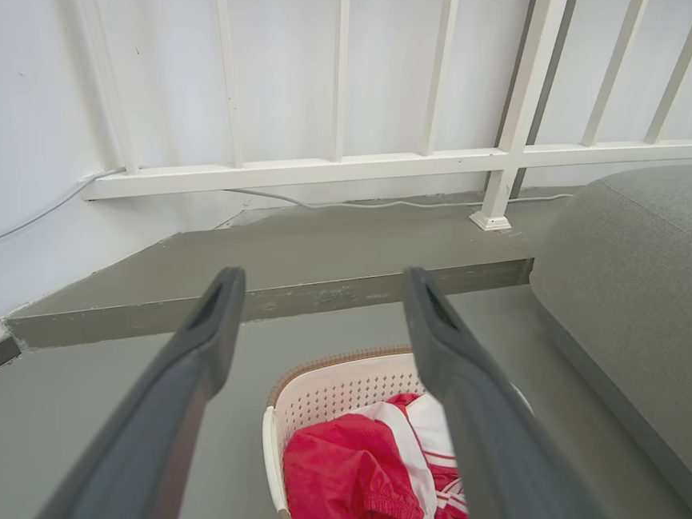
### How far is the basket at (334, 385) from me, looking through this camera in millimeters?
The depth is 517 mm.

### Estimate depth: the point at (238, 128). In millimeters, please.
Looks like 675 mm.

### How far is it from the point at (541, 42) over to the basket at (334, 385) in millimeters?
About 718 mm, straight-line.

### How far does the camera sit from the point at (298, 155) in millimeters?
It's about 988 mm away.

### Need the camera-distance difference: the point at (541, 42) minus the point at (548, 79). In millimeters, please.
My estimate is -240 mm.

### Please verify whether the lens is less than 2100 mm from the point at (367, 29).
Yes

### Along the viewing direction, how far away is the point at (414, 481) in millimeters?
Looks like 472 mm.

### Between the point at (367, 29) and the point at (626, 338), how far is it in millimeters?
Roughly 773 mm in a straight line.

